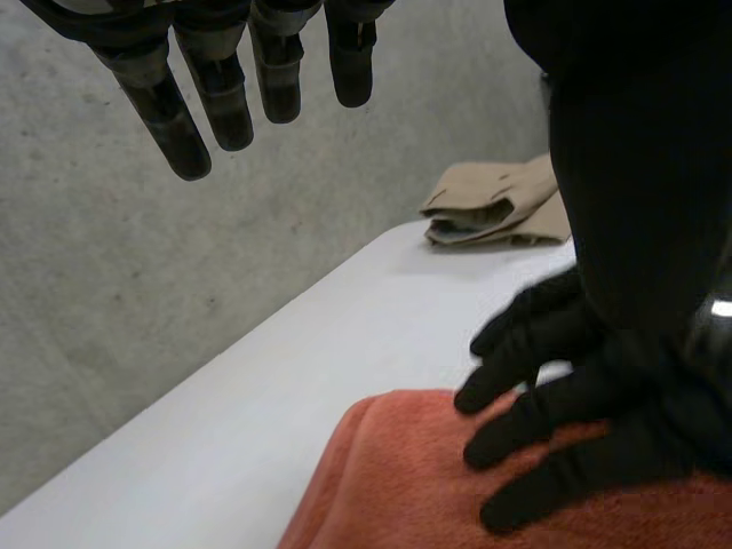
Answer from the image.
The depth at the point at [518, 63] is 144.4 cm.
Out of the point at [247, 256] and the orange towel seen at [389, 482], the one further from the camera is the point at [247, 256].
From where the picture was taken, the point at [79, 238] is about 58.2 cm away.
Straight-line distance, the point at [79, 238] to the orange towel seen at [389, 482]: 54.4 cm.
Checking the point at [491, 90] against the point at [64, 503], the one with less depth is the point at [64, 503].
Ranking the point at [318, 307] and the point at [47, 200] by depth, the farther comes out as the point at [318, 307].
